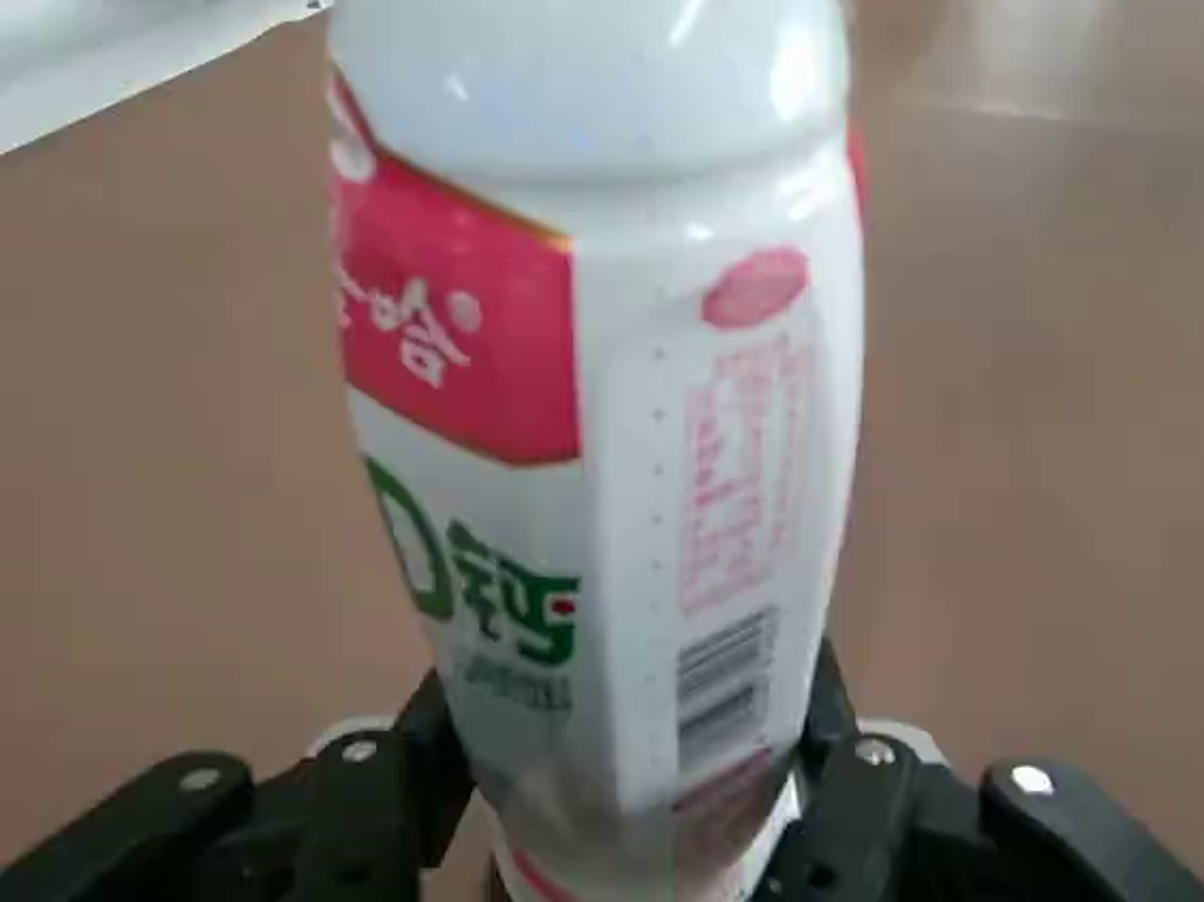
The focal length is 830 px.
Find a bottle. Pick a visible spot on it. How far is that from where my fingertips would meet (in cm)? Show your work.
Where the fingertips would meet: pixel (644, 670), depth ~ 15.6 cm
Bottle: pixel (595, 223), depth ~ 6.2 cm
Ahead = object depth - fingertip depth = 6.2 - 15.6 = -9.4 cm
Right of the fingertips ~ 0.1 cm
Down from the fingertips ~ -6.4 cm
Distance = sqrt(ahead**2 + right**2 + down**2) = sqrt((-9.4)**2 + 0.1**2 + (-6.4)**2) = 11.4 cm
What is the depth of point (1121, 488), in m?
0.26
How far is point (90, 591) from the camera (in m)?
0.22
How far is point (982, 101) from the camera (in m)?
0.52
